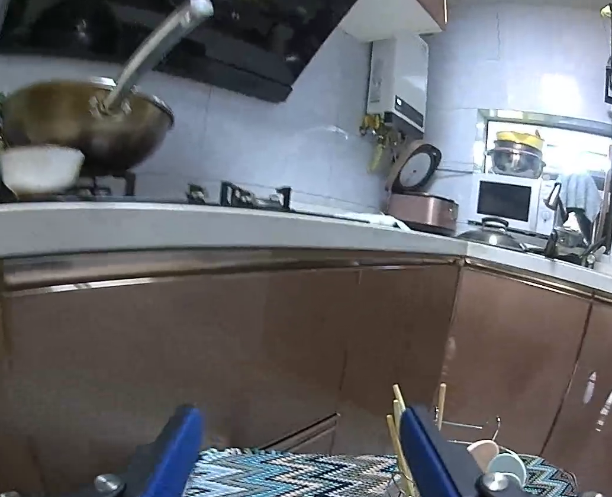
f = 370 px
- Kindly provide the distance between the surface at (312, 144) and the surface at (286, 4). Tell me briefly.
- It's about 0.59m.
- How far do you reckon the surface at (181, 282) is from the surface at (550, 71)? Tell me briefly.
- Best guess: 1.87m.
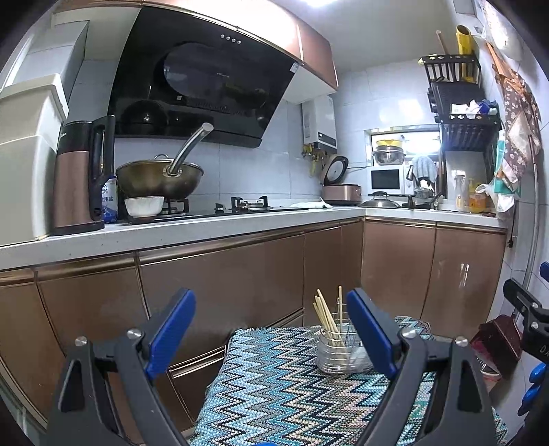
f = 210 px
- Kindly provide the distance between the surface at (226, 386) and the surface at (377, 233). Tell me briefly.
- It's about 1.10m.
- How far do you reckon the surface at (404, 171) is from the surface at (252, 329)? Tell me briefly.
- Best guess: 1.54m.
